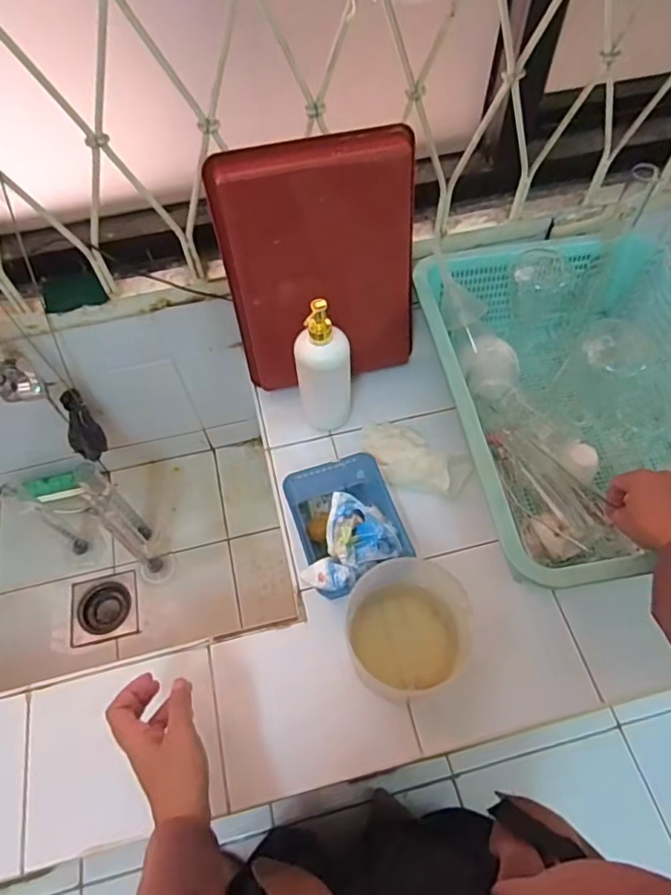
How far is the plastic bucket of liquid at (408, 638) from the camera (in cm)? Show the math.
Endpoints: (407, 557), (407, 700)
Physical size ≈ 15.3 cm
Apparent size = 700 − 557 = 143 px
Focal length ≈ 550 px
Distance = focal length × physical size / apparent size = 550 × 15.3 / 143 = 58.8 cm
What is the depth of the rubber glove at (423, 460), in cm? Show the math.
Endpoints: (362, 432), (464, 483)
Physical size ≈ 14.9 cm
Apparent size = √((464 − 362)² + (483 − 432)²) = 114 px
Distance = focal length × physical size / apparent size = 550 × 14.9 / 114 = 71.9 cm
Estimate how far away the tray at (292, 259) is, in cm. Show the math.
Endpoints: (294, 140), (294, 387)
Physical size ≈ 31.2 cm
Apparent size = 387 − 140 = 247 px
Distance = focal length × physical size / apparent size = 550 × 31.2 / 247 = 69.5 cm
